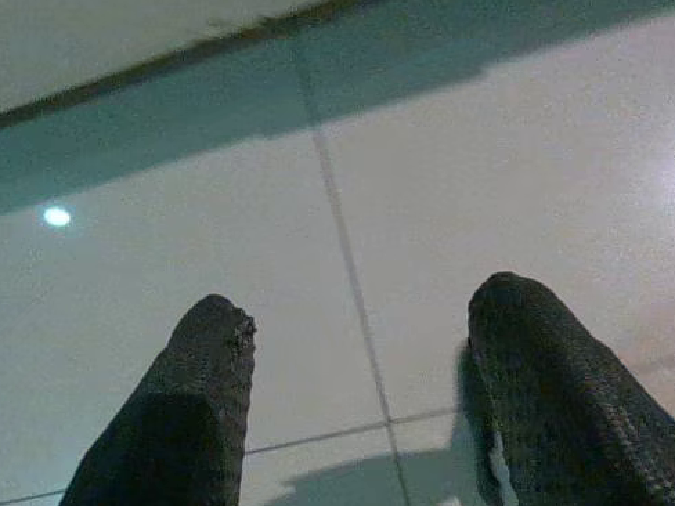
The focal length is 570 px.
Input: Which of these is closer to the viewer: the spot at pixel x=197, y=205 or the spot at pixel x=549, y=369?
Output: the spot at pixel x=549, y=369
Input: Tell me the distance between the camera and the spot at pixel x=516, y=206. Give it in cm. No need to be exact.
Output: about 62 cm
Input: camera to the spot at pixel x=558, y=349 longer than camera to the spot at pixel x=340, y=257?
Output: no
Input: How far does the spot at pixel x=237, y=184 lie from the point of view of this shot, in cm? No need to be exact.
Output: about 66 cm
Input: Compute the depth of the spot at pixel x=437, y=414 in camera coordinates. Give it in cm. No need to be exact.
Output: about 60 cm
